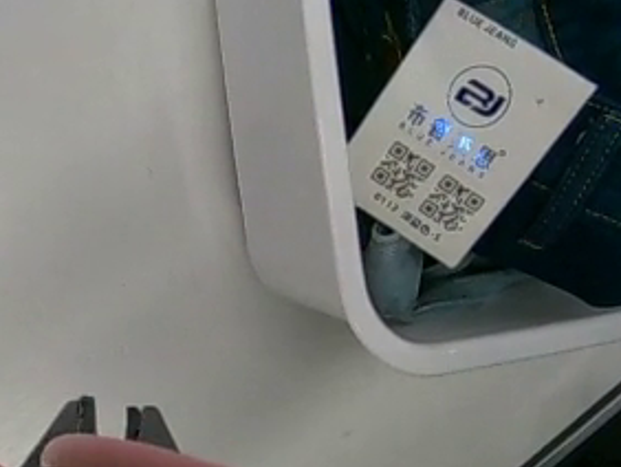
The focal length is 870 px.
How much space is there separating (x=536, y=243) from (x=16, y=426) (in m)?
0.276

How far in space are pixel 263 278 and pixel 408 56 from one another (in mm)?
168

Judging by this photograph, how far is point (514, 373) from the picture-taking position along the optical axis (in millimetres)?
583

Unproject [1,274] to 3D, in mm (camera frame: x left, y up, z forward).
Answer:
(164, -21, 444)

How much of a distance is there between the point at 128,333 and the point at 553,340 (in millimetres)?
221

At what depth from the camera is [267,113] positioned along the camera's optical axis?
1.340ft

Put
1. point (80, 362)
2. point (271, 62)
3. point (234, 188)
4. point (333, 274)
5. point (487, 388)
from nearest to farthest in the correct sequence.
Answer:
point (333, 274)
point (271, 62)
point (80, 362)
point (234, 188)
point (487, 388)

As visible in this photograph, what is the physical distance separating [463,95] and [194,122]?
0.189 metres

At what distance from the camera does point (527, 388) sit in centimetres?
58.8

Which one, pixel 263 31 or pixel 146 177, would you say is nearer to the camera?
pixel 263 31

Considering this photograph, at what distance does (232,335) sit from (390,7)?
0.215 m

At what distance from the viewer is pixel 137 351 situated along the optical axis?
0.475 metres

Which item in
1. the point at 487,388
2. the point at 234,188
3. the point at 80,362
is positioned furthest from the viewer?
the point at 487,388

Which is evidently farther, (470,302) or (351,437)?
(351,437)

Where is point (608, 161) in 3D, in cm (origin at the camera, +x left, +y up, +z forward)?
(-10.7, 2.5, 34.5)

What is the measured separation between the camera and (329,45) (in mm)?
342

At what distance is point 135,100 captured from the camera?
0.480m

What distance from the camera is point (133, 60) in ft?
1.574

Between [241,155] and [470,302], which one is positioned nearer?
[470,302]

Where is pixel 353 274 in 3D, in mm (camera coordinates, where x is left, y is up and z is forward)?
(-16, -16, 342)

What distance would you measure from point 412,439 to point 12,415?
24.9 centimetres

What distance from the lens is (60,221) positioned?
18.07 inches

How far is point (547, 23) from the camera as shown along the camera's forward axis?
0.363 metres
